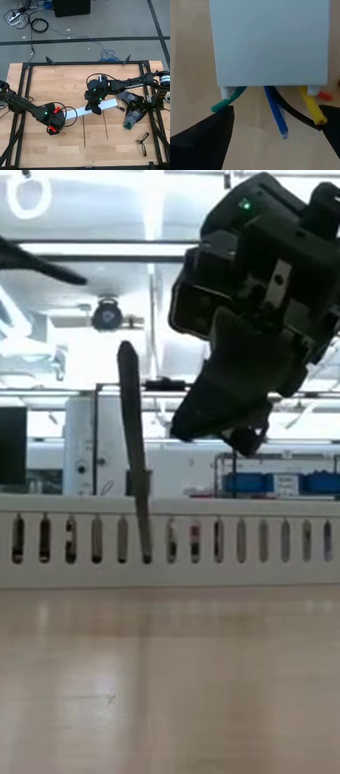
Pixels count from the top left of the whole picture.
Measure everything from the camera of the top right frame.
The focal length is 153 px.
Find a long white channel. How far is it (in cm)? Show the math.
Pixel: (269, 43)
Edges: (213, 43), (328, 43)
Span in pixels = 328 − 213 = 115 px
Real span ≈ 5.2 cm
Depth = focal length × real span ÷ span in pixels = 153 × 5.2 ÷ 115 = 6.9 cm
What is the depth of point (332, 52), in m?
0.113
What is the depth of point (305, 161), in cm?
12.7
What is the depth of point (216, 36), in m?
0.070
